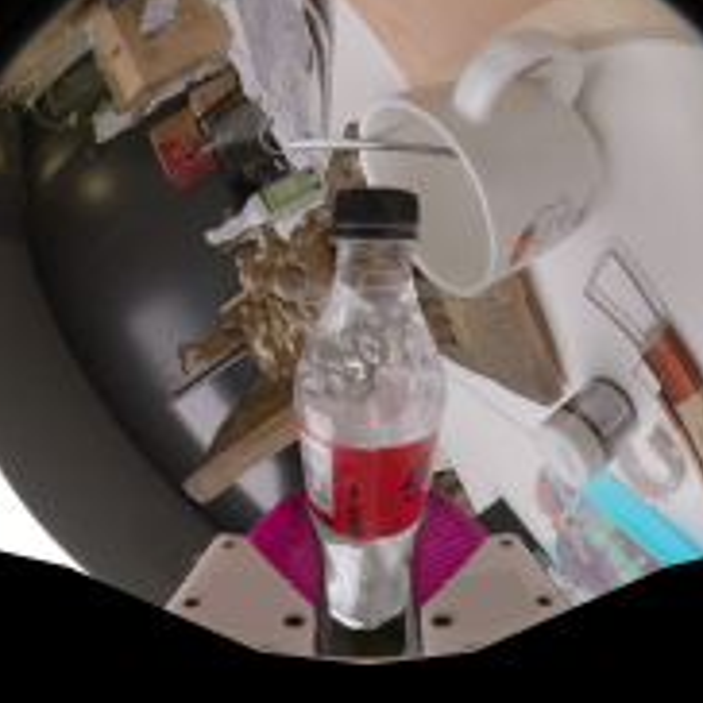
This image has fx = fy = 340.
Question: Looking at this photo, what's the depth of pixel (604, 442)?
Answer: 0.159 m from the camera.

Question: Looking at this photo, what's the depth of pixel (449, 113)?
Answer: 0.079 m from the camera.

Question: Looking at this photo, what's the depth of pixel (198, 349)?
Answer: 0.486 m from the camera.

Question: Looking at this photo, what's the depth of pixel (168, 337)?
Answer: 2.133 m from the camera.

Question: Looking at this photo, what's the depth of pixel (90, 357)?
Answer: 2.021 m from the camera.

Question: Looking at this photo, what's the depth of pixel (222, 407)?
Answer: 2.259 m from the camera.

